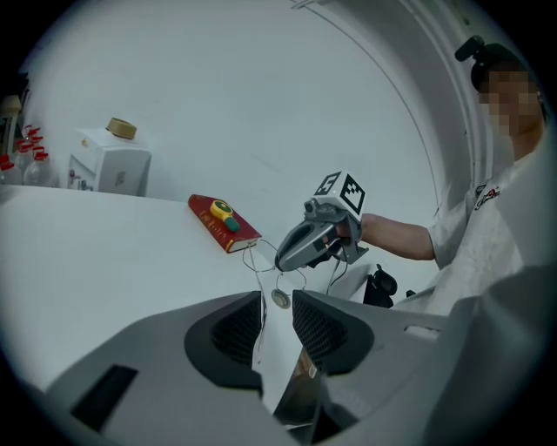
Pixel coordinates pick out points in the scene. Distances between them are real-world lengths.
- distance between the spot at (247, 289) and the spot at (256, 133): 63.9 cm
- distance between the spot at (233, 326) and the spot at (165, 208): 46.8 cm
- distance between the spot at (307, 106) and the spot at (249, 210): 61.8 cm
- the spot at (307, 106) distance from viewpoint: 52.5 cm
- camera range to the spot at (315, 242): 18.9 cm
- viewer distance to the spot at (256, 133): 54.4 cm
